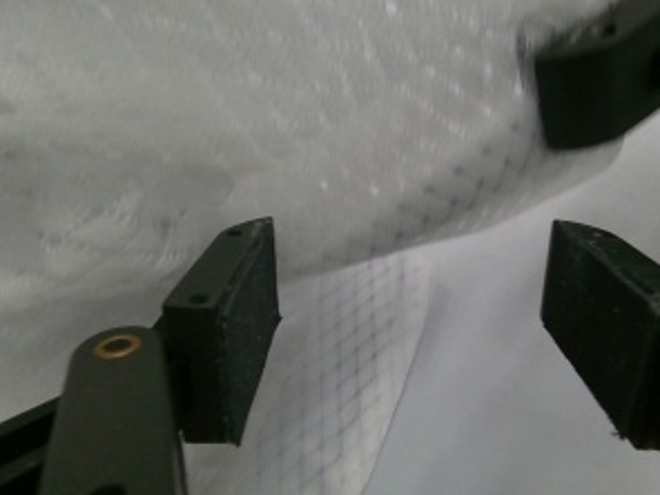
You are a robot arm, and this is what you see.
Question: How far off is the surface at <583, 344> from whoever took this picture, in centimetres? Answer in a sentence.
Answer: The range from the camera to the surface at <583, 344> is 9 cm.

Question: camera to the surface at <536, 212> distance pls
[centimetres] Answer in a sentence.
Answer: The camera sees the surface at <536, 212> at a depth of 23 cm.

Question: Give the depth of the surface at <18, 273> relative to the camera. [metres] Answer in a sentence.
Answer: The range from the camera to the surface at <18, 273> is 0.16 m.

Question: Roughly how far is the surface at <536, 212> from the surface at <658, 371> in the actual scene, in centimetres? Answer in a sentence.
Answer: Taking depth into account, the surface at <536, 212> and the surface at <658, 371> are 17 cm apart.

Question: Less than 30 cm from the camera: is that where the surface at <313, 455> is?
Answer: yes

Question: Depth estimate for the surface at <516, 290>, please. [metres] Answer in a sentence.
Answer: The distance from the camera to the surface at <516, 290> is 0.20 m.

